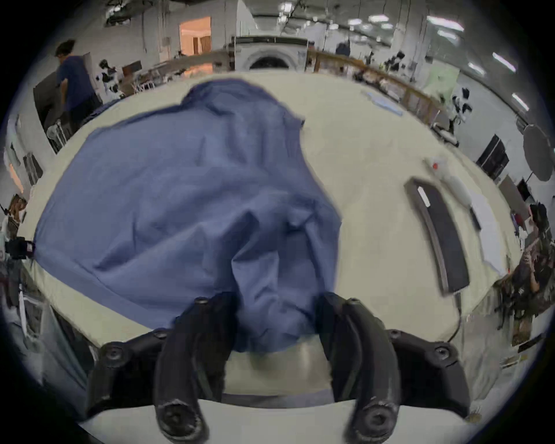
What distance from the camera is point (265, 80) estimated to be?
393mm

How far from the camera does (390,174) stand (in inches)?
8.46

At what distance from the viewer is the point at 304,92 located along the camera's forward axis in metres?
0.347

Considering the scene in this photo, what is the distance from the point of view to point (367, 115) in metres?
0.331

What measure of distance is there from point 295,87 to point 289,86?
0.018 metres

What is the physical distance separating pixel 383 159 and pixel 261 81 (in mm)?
426

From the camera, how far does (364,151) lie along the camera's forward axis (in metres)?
0.228

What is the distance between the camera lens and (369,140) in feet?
0.818

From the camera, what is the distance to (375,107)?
403 millimetres

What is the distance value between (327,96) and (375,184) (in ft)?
1.124

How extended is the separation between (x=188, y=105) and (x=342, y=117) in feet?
1.271

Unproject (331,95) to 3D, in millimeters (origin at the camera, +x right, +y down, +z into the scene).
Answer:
(161, -374, 374)

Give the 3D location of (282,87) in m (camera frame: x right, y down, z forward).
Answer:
(0.013, -0.368, 0.351)

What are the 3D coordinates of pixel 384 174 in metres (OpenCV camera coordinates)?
(0.164, -0.074, 0.211)

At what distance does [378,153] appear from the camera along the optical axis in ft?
0.767

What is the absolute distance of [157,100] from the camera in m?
0.277
